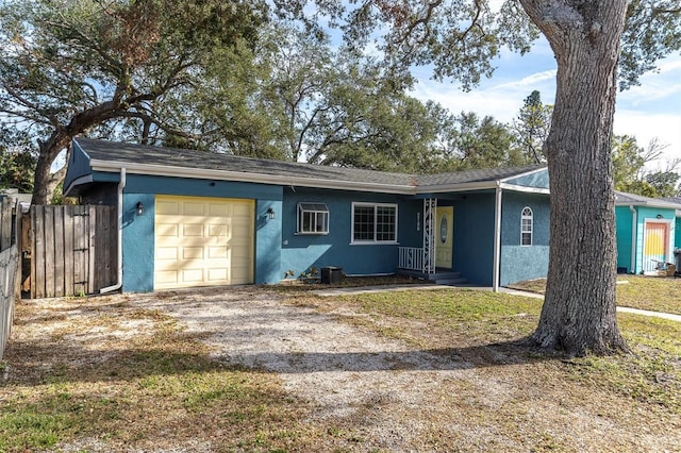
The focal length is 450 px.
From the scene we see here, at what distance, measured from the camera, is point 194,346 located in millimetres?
5531

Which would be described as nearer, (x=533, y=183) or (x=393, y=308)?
(x=393, y=308)

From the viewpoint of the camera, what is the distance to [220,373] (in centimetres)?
457

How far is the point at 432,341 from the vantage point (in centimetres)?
608

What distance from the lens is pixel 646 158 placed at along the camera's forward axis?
37.1 metres

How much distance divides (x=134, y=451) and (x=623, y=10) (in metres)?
6.97

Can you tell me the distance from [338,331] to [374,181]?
685 cm

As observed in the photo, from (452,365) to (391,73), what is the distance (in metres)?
9.52

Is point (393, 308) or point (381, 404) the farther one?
point (393, 308)

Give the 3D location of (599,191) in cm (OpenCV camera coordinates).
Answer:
(322, -43, 558)

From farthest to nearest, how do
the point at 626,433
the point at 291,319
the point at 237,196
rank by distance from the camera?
the point at 237,196 → the point at 291,319 → the point at 626,433

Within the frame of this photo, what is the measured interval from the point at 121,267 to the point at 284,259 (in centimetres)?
384

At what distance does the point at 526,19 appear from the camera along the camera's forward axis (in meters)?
11.6

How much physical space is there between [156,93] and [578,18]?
16426mm

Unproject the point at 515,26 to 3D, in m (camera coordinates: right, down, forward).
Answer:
(4.64, -5.32, 11.88)

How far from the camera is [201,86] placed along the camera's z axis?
18.0 metres

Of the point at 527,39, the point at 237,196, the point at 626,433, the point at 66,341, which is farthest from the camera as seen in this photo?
the point at 527,39

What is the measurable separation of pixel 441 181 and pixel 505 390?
33.4ft

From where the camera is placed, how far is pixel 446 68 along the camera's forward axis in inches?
488

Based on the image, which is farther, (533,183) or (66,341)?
(533,183)

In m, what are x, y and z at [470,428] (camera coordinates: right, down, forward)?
(1.02, 1.57, 3.50)

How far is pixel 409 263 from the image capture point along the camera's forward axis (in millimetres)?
13047

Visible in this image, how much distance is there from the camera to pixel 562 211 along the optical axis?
5719mm
